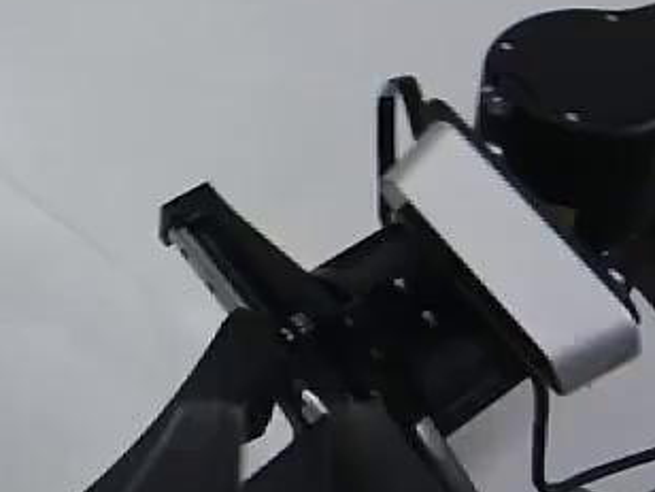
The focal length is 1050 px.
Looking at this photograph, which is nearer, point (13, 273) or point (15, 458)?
point (15, 458)

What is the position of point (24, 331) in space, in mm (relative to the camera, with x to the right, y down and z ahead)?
(-186, 52, 640)

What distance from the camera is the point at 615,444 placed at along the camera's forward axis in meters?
0.811

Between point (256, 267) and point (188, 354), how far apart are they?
0.468 metres

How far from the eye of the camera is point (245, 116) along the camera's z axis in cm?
74.8

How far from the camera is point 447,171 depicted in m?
0.260

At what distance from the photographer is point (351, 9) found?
716 millimetres

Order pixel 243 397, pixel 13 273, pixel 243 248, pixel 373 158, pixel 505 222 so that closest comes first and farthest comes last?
pixel 505 222, pixel 243 397, pixel 243 248, pixel 13 273, pixel 373 158

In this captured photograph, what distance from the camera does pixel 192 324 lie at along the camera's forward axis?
812 mm

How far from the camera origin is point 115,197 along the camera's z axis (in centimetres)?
76.9

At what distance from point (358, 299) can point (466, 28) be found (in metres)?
0.460

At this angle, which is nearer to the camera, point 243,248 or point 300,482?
point 300,482

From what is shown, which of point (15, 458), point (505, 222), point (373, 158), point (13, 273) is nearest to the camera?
point (505, 222)

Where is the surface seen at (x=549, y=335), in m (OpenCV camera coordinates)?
(0.053, 0.021, 0.256)

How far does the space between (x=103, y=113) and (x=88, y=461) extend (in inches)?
10.31

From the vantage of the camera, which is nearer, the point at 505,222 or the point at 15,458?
the point at 505,222

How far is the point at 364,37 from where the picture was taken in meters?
0.726

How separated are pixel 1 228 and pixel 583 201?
1.585ft

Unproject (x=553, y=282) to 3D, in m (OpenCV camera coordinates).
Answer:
(0.054, 0.009, 0.258)

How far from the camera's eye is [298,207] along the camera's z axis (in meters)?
0.779

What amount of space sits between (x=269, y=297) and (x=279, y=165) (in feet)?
1.502

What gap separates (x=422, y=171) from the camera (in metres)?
0.260

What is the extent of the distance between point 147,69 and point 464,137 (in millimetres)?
505
